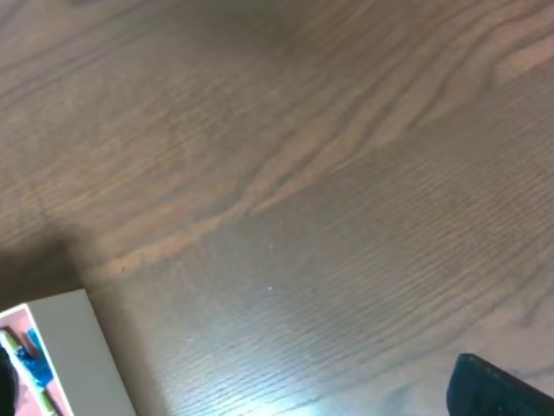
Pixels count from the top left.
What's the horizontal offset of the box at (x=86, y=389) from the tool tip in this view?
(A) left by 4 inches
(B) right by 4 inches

A

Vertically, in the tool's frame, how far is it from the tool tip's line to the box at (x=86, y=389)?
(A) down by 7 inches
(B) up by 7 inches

A

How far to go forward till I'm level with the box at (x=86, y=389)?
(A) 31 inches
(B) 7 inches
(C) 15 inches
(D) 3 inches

B

